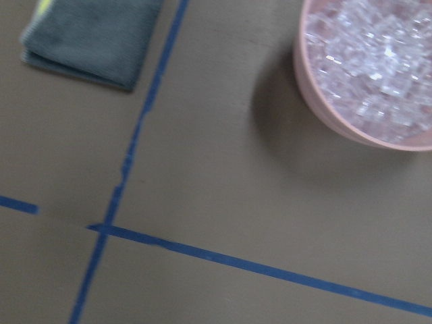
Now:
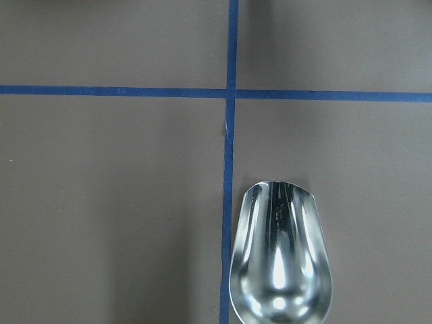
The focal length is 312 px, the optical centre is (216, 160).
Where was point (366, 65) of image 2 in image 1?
out of view
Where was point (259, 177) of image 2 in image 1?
out of view
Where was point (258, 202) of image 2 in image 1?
out of view
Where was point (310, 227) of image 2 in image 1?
out of view
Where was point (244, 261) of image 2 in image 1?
out of view
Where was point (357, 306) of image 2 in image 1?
out of view
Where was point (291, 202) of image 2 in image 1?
out of view
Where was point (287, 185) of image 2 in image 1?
out of view
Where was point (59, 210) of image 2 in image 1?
out of view
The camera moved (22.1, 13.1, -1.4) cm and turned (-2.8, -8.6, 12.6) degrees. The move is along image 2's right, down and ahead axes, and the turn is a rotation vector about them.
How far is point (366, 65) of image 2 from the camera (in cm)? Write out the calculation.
Same point in image 1: out of view, so can't triangulate
Depth by eye ≈ 33.6 cm
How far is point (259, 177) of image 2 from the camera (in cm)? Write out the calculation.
Same point in image 1: out of view, so can't triangulate
Depth by eye ≈ 33.5 cm
